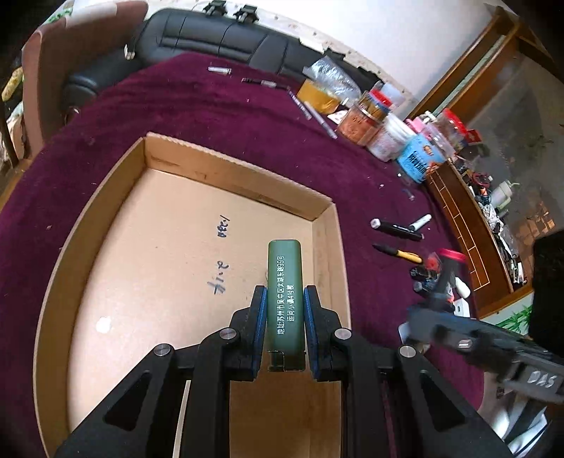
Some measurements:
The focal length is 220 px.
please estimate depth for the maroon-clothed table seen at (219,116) 27.1 cm
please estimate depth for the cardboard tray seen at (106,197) 12.0 cm
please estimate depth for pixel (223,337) 7.9 cm
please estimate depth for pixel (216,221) 18.4 cm
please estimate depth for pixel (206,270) 15.8 cm
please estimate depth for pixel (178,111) 23.8 cm
